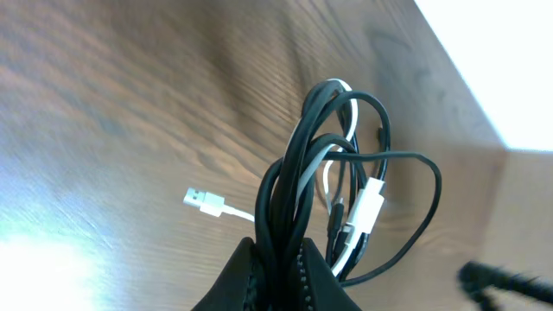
how far away is the flat silvery-white plug at 205,200 from the camera in this shot
I need it in centimeters. No need to be exact. Just the number.
Answer:
27
Let me check the distance from point 162,165 to the flat silvery-white plug at 205,200. I need it in centimeters. No need to be exact. Just the number.
Answer:
5
Point 323,62 or point 169,85: which one is farther away from the camera?
Answer:
point 323,62
How far away from the viewer does point 384,20 sit in centimeters? No need to be exact. Just the number.
Answer:
39
Where along the depth axis is point 65,208, counting from the camera in centimeters? No need to be exact. Just the number.
Answer:
20
Find which of point 162,165 and point 472,145 lies farther from the camera.
Answer:
point 472,145
What is the distance between the camera and point 104,287 in centimeters? No need to be exact. Just the number.
Answer:
23
Judging from the image, how far is point 65,208 from point 472,145 in centimeters? No need to be exact. Just the number.
Answer:
76
